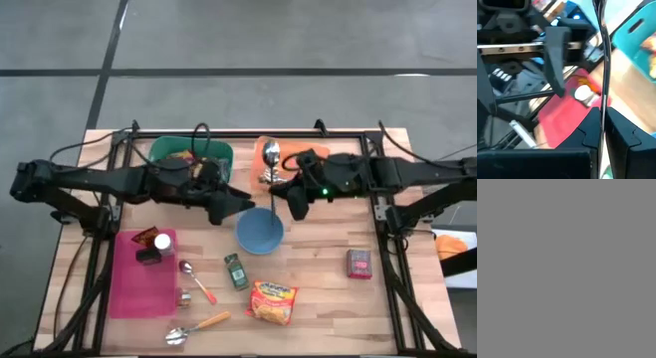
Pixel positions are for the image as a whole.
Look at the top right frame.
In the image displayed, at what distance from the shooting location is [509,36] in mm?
182

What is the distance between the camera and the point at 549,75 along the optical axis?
17.7 cm

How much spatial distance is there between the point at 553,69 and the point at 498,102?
0.522 meters

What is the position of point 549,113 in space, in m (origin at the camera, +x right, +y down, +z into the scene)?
(-0.066, 0.097, 0.685)

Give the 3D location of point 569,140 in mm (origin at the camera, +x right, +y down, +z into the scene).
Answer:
(1, 20, 64)

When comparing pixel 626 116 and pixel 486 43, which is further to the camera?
pixel 626 116

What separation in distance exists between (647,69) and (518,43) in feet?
1.399

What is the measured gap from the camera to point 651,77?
0.448 meters

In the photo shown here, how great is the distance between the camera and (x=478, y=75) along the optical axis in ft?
0.447

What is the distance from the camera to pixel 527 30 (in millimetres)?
187

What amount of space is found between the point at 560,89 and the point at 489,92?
5.6cm

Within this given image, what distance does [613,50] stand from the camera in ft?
2.115

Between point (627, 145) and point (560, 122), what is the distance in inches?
23.61

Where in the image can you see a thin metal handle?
[606, 65]

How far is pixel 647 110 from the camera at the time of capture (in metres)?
0.421

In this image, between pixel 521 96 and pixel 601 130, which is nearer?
pixel 601 130

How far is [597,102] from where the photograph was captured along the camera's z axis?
497 millimetres

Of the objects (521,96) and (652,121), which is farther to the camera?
(521,96)
